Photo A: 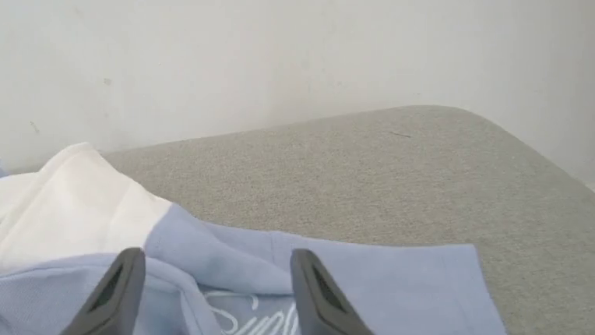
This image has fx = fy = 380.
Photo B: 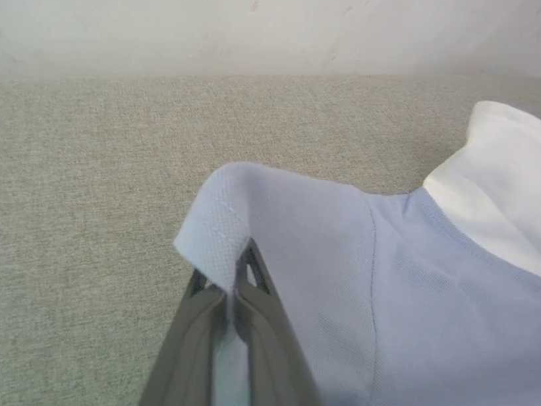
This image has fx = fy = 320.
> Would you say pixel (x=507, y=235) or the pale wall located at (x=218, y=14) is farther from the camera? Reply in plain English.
Of pixel (x=507, y=235) and the pale wall located at (x=218, y=14), the one sitting further away is the pale wall located at (x=218, y=14).
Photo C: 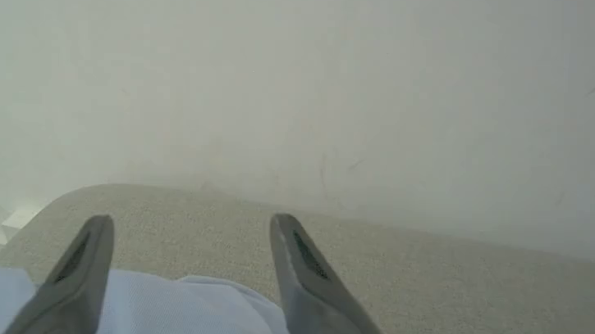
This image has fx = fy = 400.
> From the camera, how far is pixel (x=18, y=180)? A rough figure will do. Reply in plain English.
The distance from the camera to pixel (x=18, y=180) is 0.63 m.
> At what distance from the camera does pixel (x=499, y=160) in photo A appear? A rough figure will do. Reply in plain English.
Pixel (x=499, y=160) in photo A sits 0.39 m from the camera.
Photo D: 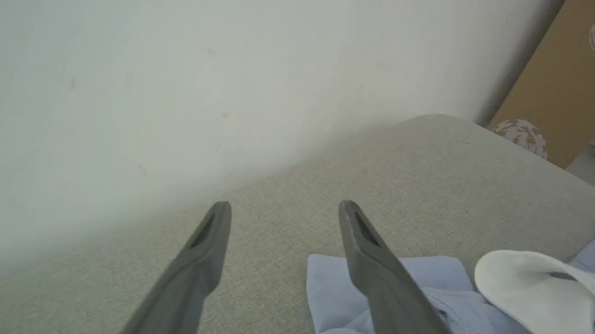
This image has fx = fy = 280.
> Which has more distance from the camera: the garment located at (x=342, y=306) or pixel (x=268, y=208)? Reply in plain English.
Between pixel (x=268, y=208) and the garment located at (x=342, y=306), the more distant from the lens is pixel (x=268, y=208).
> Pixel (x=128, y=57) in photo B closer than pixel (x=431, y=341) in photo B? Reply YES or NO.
NO.
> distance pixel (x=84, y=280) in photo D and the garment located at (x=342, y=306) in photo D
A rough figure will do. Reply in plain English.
Going straight from pixel (x=84, y=280) in photo D to the garment located at (x=342, y=306) in photo D covers 0.23 m.
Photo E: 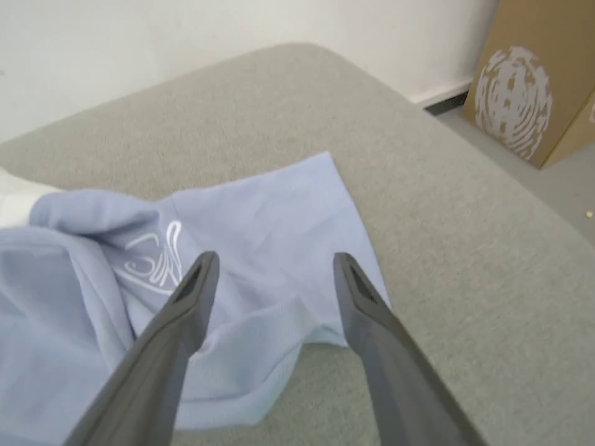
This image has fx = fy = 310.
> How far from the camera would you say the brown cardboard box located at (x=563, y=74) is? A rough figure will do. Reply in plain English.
The brown cardboard box located at (x=563, y=74) lies at roughly 0.57 m from the camera.
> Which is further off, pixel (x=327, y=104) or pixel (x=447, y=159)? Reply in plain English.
Depth comparison of pixel (x=327, y=104) and pixel (x=447, y=159): the farther is pixel (x=327, y=104).
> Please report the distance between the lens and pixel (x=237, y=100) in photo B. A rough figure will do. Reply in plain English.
In camera coordinates, pixel (x=237, y=100) in photo B has a depth of 0.25 m.
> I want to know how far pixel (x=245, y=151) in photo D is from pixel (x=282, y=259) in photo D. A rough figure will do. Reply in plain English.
Straight-line distance, pixel (x=245, y=151) in photo D to pixel (x=282, y=259) in photo D: 0.22 m.
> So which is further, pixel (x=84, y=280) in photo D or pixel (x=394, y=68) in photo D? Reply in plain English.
Between pixel (x=84, y=280) in photo D and pixel (x=394, y=68) in photo D, the more distant from the lens is pixel (x=394, y=68) in photo D.
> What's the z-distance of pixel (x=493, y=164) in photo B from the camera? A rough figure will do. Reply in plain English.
The estimated depth of pixel (x=493, y=164) in photo B from the camera is 0.20 m.
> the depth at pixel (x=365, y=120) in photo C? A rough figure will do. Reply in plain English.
Pixel (x=365, y=120) in photo C has a depth from the camera of 0.49 m.
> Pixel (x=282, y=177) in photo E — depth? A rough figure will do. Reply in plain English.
The image puts pixel (x=282, y=177) in photo E at a depth of 0.24 m.
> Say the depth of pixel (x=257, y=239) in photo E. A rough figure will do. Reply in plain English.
The z-distance from the camera to pixel (x=257, y=239) in photo E is 0.21 m.
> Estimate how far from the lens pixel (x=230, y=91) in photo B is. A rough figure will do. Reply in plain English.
The estimated depth of pixel (x=230, y=91) in photo B from the camera is 0.26 m.
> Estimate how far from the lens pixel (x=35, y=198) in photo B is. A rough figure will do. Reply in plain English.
Pixel (x=35, y=198) in photo B lies at roughly 0.16 m from the camera.
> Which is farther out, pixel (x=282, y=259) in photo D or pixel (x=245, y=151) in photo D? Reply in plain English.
As for pixel (x=282, y=259) in photo D and pixel (x=245, y=151) in photo D, the farther away is pixel (x=245, y=151) in photo D.
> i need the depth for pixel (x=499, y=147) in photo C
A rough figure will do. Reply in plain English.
Seen from the camera, pixel (x=499, y=147) in photo C lies at a depth of 0.49 m.
